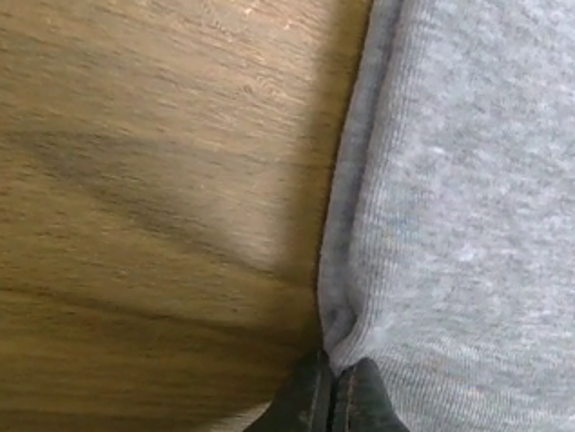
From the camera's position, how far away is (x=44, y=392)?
126 mm

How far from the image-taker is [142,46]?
11.8cm

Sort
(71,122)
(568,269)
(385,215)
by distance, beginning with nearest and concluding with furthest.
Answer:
1. (71,122)
2. (385,215)
3. (568,269)

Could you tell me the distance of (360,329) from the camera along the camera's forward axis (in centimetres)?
14.0

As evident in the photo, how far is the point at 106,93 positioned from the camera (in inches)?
4.62

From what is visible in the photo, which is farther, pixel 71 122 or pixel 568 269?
pixel 568 269

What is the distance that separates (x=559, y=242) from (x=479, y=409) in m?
0.044

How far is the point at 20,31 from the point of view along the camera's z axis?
0.111m

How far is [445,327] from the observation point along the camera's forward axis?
151 millimetres

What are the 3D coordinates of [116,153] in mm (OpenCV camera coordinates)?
(-27, -10, 121)

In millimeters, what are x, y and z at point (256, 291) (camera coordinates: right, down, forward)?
(-6, 15, 138)

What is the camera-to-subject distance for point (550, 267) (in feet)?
0.519

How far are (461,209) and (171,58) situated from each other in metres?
0.063

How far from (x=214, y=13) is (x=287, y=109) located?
2.0 centimetres

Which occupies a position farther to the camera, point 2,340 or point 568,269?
point 568,269

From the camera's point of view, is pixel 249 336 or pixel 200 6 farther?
pixel 249 336

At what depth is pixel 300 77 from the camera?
5.11 inches

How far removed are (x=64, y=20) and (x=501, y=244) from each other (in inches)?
3.70

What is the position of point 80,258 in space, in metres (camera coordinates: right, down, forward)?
(-0.034, 0.007, 0.123)

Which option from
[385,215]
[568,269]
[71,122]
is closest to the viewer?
[71,122]

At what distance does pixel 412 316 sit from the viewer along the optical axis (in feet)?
0.478

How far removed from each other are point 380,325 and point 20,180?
0.231 feet
